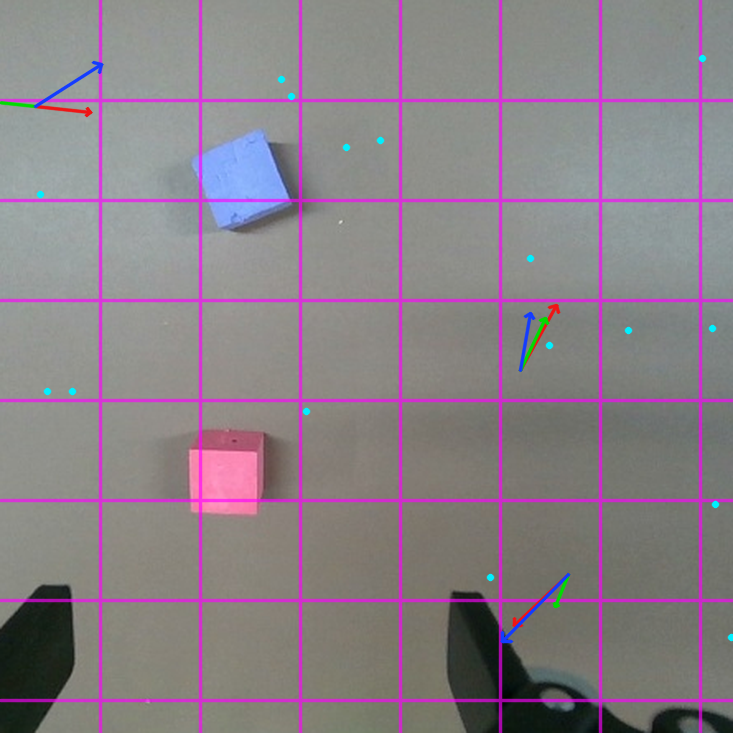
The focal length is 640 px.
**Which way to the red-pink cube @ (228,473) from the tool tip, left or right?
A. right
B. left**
B

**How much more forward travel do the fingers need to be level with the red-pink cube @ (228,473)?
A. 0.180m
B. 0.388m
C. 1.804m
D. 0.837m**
B

